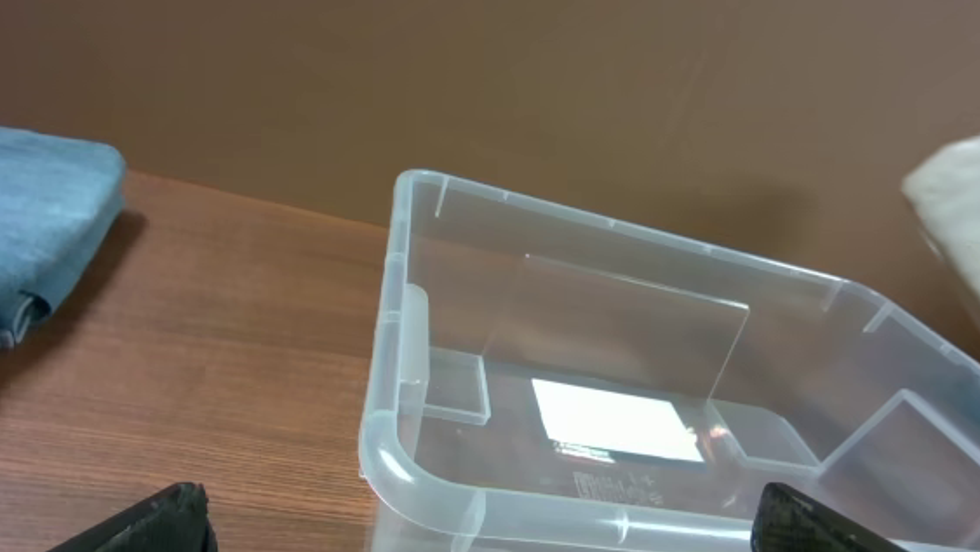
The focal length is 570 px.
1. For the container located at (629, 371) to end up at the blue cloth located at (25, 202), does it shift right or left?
Left.
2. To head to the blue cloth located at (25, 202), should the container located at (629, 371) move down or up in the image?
Up.
